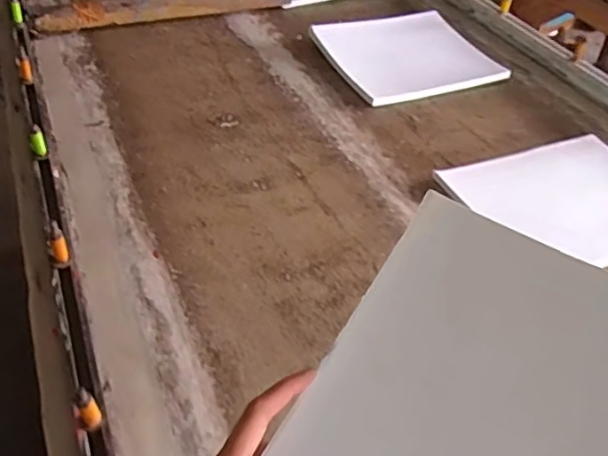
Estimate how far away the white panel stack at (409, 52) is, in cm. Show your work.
Edges: (310, 27), (510, 76)
Actual size ≈ 36.4 cm
Size in the image = √((510 − 310)² + (76 − 27)²) = 206 px
Focal length ≈ 590 px
Depth = focal length × actual size ÷ size in the image = 590 × 36.4 ÷ 206 = 104.3 cm
